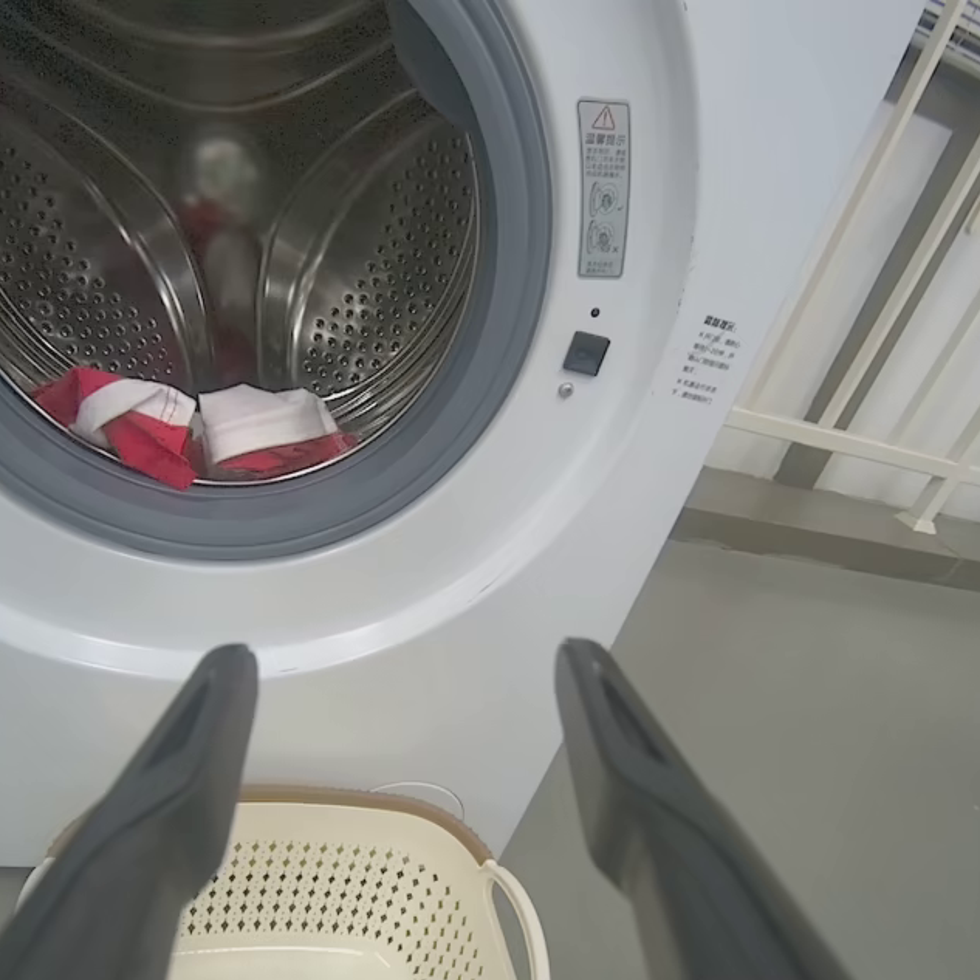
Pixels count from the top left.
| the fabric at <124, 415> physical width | 4.9 centimetres |
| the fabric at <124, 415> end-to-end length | 9.4 centimetres |
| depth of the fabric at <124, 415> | 46.7 centimetres |
